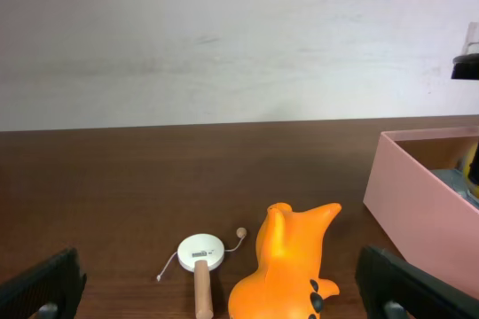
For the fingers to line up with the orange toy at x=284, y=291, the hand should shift 4.5 cm right.
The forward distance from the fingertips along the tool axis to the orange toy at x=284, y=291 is 7.3 cm.
